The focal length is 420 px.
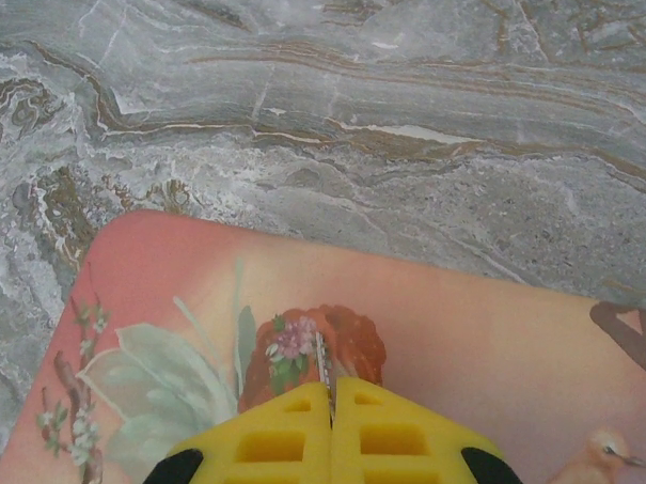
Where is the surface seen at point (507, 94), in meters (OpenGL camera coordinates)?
(0.095, 0.076, -0.214)

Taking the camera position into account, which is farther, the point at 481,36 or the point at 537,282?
the point at 481,36

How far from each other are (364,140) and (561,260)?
0.356 feet

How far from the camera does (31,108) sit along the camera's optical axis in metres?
0.245

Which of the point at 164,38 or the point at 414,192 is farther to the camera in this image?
the point at 164,38

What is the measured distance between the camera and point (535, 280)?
0.184m

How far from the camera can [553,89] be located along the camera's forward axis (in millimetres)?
212

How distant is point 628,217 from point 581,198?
0.021m

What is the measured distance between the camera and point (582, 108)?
207mm

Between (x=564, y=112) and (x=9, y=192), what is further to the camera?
(x=9, y=192)

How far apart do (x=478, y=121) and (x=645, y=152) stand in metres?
0.078

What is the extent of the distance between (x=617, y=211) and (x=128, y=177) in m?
0.243

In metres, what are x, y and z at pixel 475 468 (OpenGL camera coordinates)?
(0.021, -0.032, -0.058)

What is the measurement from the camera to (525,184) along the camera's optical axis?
19.8 centimetres

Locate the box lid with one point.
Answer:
(495,341)

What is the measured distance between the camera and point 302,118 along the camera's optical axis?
0.731ft

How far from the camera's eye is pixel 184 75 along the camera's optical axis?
241 millimetres

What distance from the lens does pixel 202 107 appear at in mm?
232
